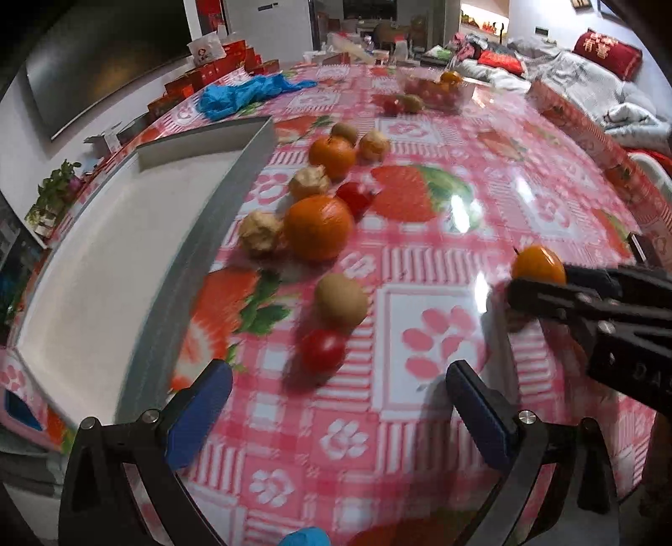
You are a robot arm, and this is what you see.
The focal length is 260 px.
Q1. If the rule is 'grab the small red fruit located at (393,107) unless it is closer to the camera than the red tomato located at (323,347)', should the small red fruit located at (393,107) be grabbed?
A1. yes

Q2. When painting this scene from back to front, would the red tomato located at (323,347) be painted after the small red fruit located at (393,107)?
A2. yes

